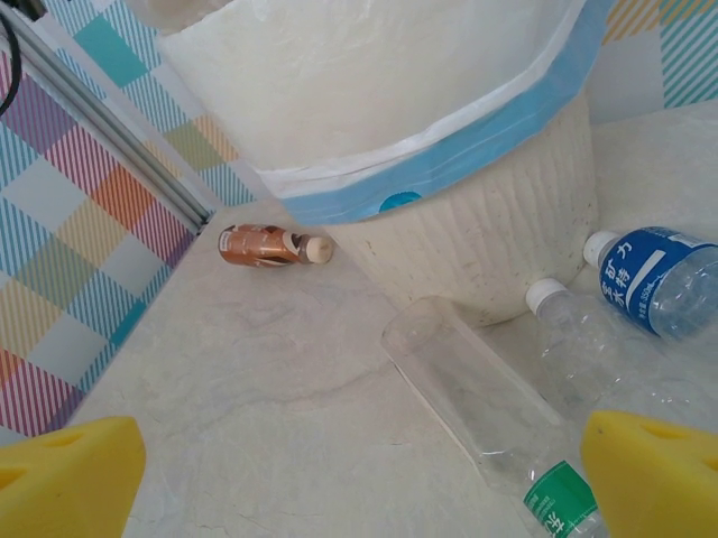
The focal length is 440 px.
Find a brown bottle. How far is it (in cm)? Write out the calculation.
Position in the image: (264, 244)
Opposite edges: (276, 226), (276, 266)
Apparent span = 266 - 226 = 40 px
Actual span ≈ 5.1 cm
Distance = focal length · actual span / apparent span = 440 · 5.1 / 40 = 56.1 cm
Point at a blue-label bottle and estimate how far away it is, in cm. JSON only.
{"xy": [662, 280], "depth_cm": 27.2}
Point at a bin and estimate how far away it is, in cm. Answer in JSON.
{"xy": [482, 224], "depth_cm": 29.1}
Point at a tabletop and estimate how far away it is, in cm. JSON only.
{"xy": [258, 381], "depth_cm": 47.6}
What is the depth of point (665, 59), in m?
0.415
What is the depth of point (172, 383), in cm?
55.2
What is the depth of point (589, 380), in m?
0.306
